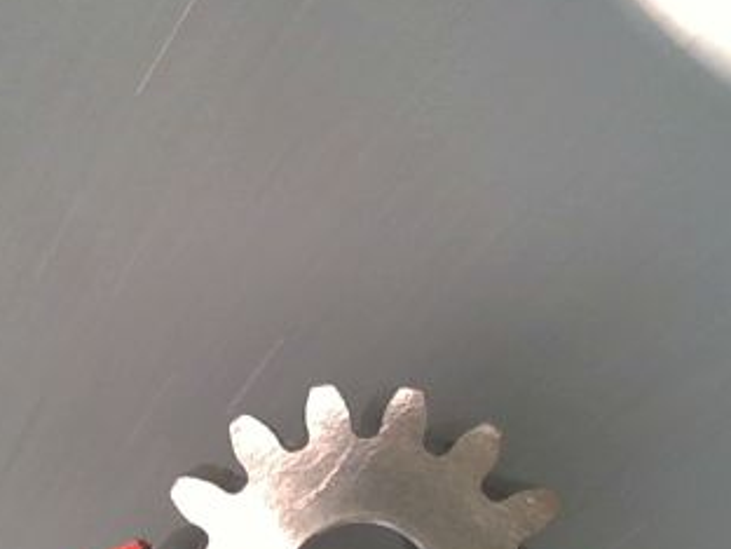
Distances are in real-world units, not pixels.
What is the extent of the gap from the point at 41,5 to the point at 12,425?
72 millimetres

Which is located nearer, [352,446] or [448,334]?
[352,446]

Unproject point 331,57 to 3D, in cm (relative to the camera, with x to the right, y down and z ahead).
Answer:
(-0.6, -3.7, 16.1)

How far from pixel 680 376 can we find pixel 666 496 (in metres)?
0.020

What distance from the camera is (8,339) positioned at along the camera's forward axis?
147 millimetres

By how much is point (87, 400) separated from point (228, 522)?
0.073m

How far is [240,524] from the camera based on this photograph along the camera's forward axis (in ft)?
0.267

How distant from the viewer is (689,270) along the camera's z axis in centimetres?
16.2

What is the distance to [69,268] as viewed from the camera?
0.150m

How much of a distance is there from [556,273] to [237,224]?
5.4cm

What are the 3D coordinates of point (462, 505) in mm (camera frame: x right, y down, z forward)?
(9, 21, 84)

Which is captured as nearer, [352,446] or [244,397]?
[352,446]

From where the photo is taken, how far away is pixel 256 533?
0.266 feet

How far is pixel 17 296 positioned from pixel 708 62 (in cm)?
12.4

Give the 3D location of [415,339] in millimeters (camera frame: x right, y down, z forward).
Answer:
(8, 11, 155)

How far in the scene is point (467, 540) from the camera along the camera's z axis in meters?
0.084

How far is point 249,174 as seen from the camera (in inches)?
6.14

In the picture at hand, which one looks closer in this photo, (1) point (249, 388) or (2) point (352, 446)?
(2) point (352, 446)

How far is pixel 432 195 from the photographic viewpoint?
159 mm

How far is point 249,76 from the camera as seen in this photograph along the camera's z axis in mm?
159
